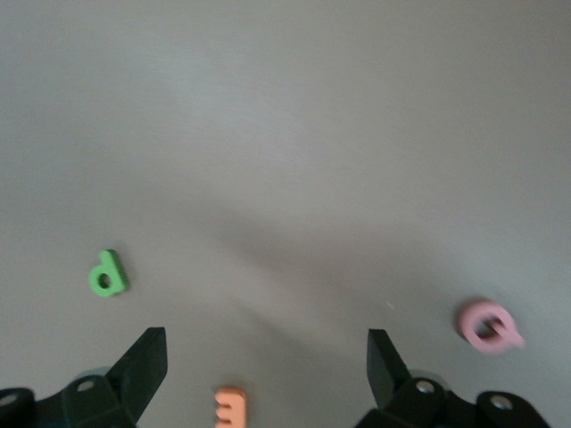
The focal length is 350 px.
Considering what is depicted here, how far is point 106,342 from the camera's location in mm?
264

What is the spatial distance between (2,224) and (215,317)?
0.594ft

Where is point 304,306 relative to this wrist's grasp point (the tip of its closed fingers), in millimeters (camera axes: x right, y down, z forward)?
(22, 1, 84)

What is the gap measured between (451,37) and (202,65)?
0.170 meters

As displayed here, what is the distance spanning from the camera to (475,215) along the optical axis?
9.22 inches

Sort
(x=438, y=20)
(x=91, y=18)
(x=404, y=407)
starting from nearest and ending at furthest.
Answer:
(x=404, y=407)
(x=438, y=20)
(x=91, y=18)

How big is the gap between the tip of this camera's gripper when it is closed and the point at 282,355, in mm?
96

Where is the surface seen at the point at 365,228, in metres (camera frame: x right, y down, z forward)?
(0.054, 0.008, 0.241)

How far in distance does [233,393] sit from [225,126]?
7.61 inches

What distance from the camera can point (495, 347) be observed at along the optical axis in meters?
0.231

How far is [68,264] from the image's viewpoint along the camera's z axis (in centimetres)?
26.2

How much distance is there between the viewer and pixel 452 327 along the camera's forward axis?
0.789 feet

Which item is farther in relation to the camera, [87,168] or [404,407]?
[87,168]

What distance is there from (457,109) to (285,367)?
0.713ft

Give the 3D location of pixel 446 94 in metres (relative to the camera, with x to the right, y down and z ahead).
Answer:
(0.106, -0.082, 0.230)

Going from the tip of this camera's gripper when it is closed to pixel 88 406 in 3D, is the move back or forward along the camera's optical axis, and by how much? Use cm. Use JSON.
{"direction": "back", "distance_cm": 7.0}

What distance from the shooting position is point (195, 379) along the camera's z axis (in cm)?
25.9

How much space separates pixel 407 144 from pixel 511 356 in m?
0.164

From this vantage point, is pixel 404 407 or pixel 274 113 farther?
pixel 274 113

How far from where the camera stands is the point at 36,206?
261mm

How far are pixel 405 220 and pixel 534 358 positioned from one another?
0.430 ft

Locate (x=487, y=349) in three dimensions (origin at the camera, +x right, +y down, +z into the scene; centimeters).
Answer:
(13.5, 8.9, 23.2)

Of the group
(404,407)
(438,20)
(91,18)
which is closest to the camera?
(404,407)

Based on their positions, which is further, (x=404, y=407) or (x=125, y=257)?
(x=125, y=257)

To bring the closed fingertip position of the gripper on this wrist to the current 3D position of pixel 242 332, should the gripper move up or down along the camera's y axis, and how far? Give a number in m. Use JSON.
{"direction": "down", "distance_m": 0.022}

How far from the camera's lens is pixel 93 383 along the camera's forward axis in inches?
4.14

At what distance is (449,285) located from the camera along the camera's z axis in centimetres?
23.9
